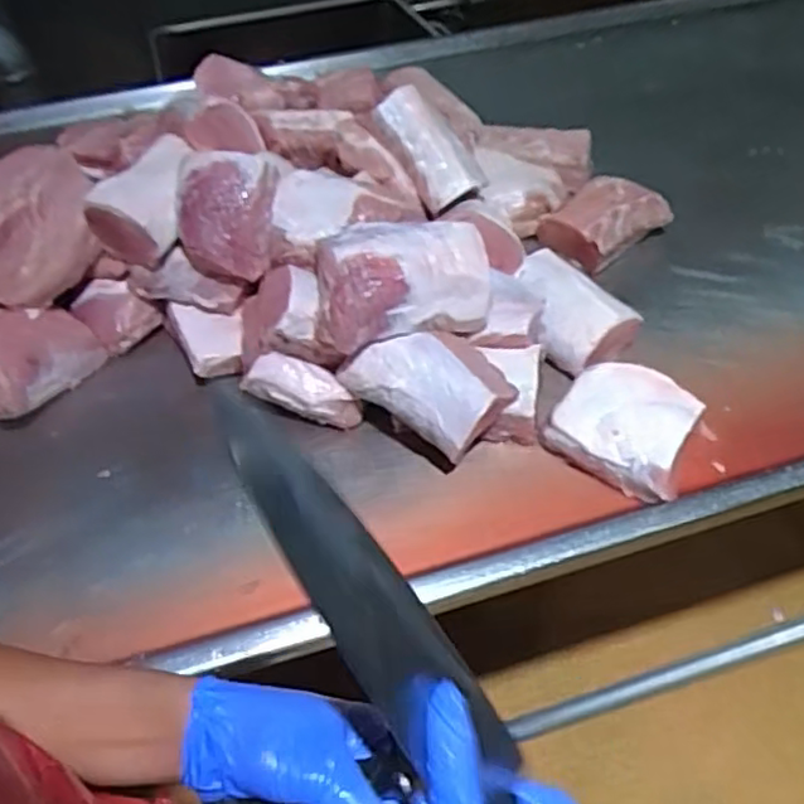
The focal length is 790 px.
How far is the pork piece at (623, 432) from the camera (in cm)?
88.2
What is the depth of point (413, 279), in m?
0.828
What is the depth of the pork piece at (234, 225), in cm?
93.2
